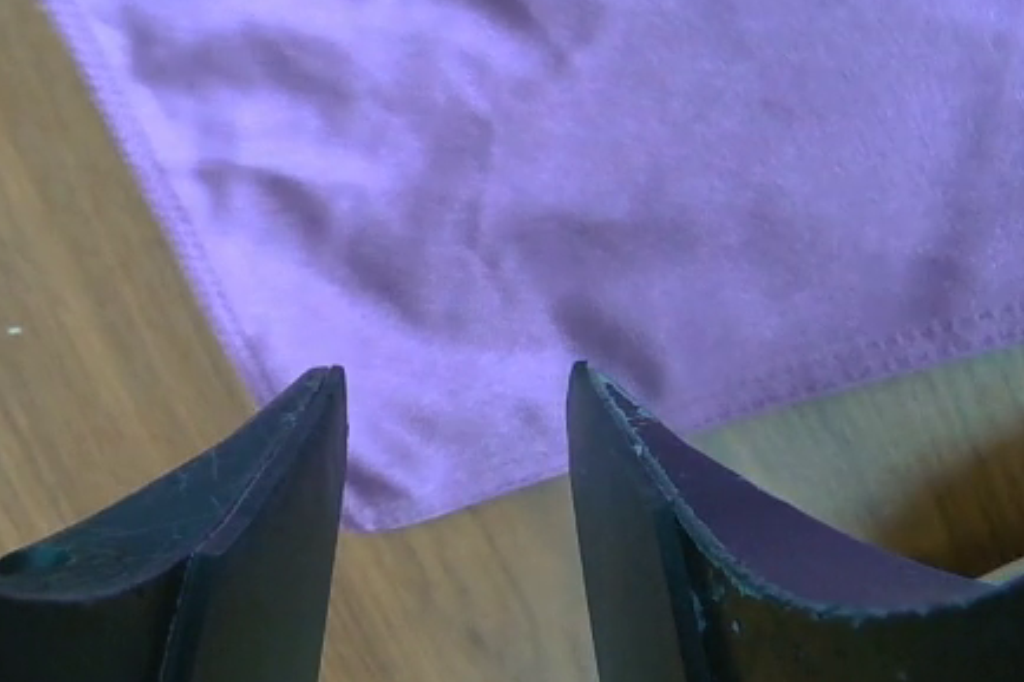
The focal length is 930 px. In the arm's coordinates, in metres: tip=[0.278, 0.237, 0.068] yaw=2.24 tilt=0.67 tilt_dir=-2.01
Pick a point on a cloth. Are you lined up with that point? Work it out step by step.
Cloth: pixel (723, 48)
Spot straight below the gripper: (543, 286)
Offset right in the picture ~ 0.034 m
Offset up in the picture ~ 0.051 m
Picture right, in the arm's axes = (cos(yaw), sin(yaw)) = (cos(2.24), sin(2.24)) = (-0.620, 0.784)
Picture up, in the arm's axes = (-sin(yaw), cos(yaw)) = (-0.784, -0.620)
Move = offset right * picture right + offset up * picture up = 0.034 * (-0.620, 0.784) + 0.051 * (-0.784, -0.620) = (-0.061, -0.005) m
Target = tip + move = (0.278, 0.237) + (-0.061, -0.005) = (0.217, 0.232) m
Distance to move = sqrt((-0.061)**2 + (-0.005)**2) = 0.061 m
Lined up (within 0.02 m)? 0.061 >= 0.02, so no
